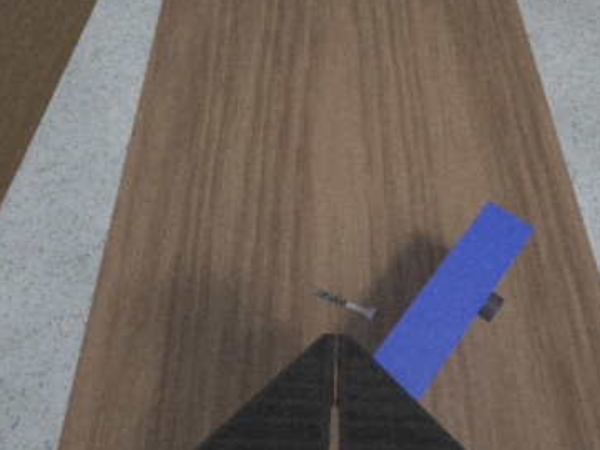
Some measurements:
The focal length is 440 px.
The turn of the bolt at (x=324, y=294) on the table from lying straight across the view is 25°.
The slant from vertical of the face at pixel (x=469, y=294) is 90°.
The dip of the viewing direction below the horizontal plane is 64°.
